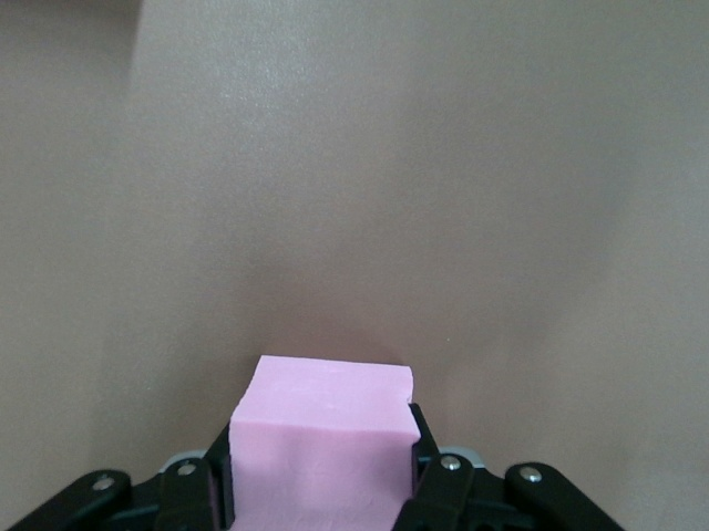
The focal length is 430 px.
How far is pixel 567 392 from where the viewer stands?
0.619 ft

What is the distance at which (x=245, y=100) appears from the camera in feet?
0.553

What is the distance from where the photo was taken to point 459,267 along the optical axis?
180 mm

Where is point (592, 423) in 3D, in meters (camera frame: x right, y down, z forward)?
(0.106, 0.070, 0.191)

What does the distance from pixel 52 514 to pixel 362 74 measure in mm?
167

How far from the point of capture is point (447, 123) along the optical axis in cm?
17.3

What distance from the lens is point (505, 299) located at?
183 millimetres

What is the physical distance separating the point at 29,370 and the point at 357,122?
0.166 m

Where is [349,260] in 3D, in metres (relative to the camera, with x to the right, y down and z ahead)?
(-0.003, -0.003, 0.177)

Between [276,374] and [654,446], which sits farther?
[654,446]

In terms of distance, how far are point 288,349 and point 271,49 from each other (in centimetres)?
12.1

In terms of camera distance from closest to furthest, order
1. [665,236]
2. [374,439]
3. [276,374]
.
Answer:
1. [374,439]
2. [276,374]
3. [665,236]

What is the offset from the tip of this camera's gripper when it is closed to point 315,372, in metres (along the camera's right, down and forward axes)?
(-0.005, -0.019, 0.001)

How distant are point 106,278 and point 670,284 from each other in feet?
0.783

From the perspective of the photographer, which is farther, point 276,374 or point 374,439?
point 276,374

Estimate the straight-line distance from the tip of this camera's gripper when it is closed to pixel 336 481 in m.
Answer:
0.039

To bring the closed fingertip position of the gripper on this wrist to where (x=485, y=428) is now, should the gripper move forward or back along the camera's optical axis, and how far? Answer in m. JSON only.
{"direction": "forward", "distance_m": 0.025}

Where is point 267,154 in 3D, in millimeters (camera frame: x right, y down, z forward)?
(-36, -45, 171)

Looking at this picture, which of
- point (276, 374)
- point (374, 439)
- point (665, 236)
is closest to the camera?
point (374, 439)

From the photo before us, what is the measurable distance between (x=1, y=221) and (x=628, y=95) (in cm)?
25.9

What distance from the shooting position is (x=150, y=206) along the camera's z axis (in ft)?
0.560

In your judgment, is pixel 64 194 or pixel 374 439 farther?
pixel 64 194

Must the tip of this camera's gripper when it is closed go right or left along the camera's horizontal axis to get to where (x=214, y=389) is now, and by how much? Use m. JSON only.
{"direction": "left", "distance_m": 0.048}

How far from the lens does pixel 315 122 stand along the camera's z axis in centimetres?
17.1

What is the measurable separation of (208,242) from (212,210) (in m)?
0.013

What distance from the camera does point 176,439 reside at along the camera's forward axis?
0.176m

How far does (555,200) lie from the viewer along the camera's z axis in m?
0.179
